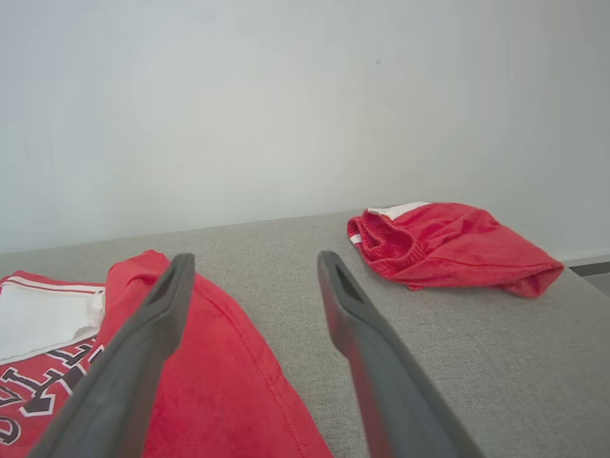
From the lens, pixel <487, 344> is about 26.7 centimetres away.
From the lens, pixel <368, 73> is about 56.4 centimetres away.
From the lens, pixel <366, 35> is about 54.1 centimetres away.
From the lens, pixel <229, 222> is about 64.1 centimetres away.
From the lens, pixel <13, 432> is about 18.3 centimetres away.
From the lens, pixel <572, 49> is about 59.0 centimetres away.
